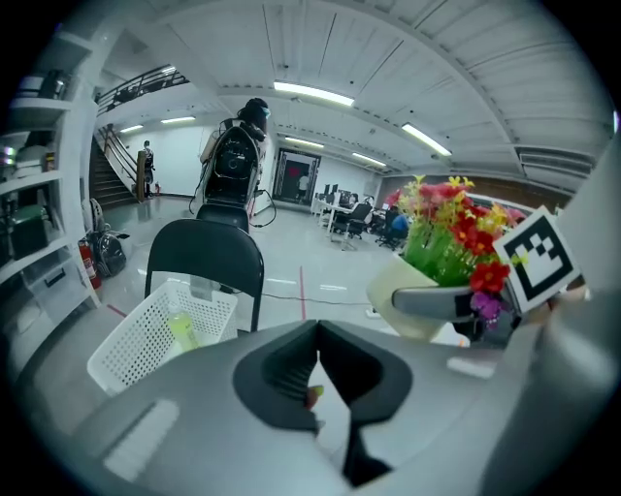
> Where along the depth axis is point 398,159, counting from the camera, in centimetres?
422.3
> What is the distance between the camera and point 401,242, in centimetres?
375.3
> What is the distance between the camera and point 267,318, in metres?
1.025
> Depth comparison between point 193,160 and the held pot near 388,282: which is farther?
point 193,160
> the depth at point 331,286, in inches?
63.5
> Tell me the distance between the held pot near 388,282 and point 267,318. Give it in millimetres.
1081
